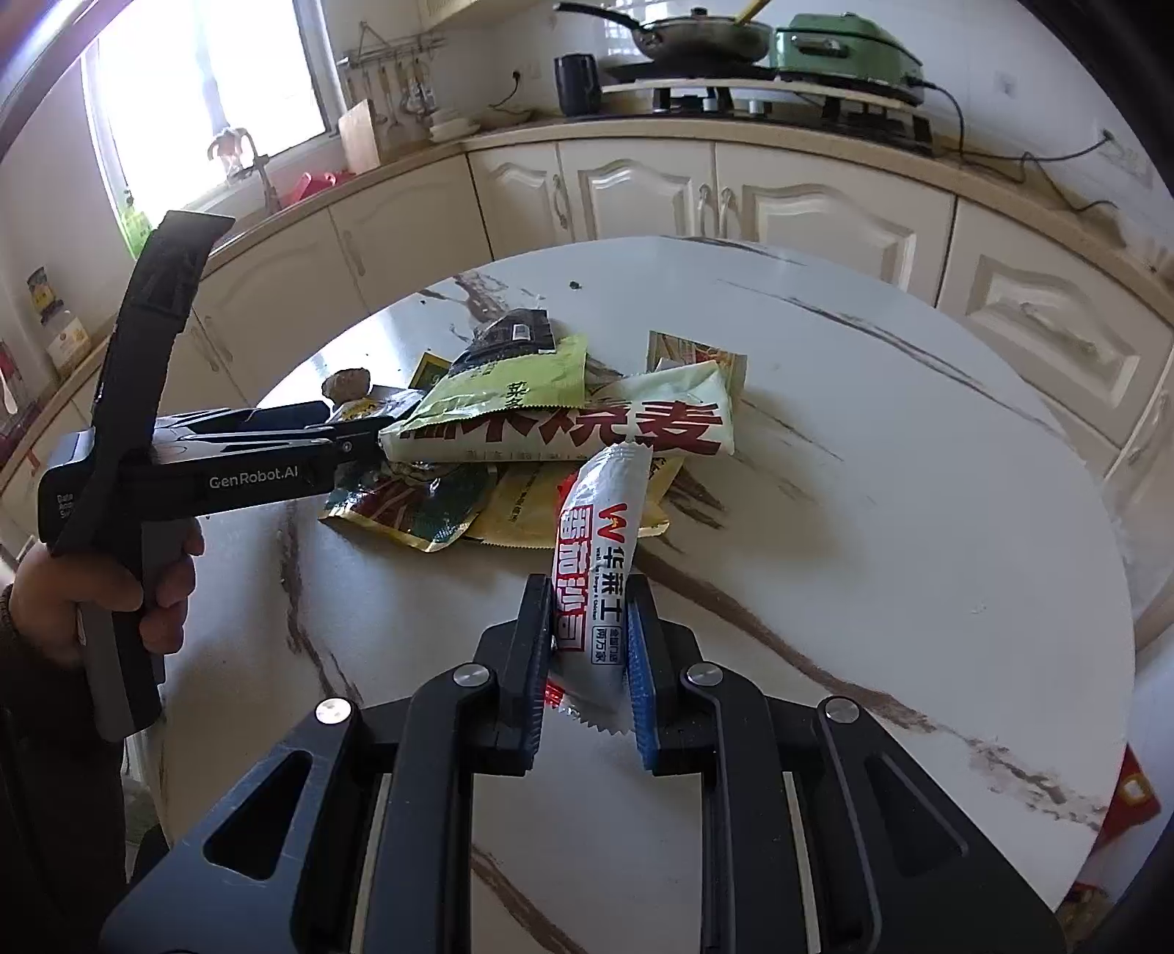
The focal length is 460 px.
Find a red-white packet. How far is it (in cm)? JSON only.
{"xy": [605, 501], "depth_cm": 11.3}
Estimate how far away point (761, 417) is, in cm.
20.2
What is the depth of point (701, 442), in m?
0.156
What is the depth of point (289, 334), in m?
0.988
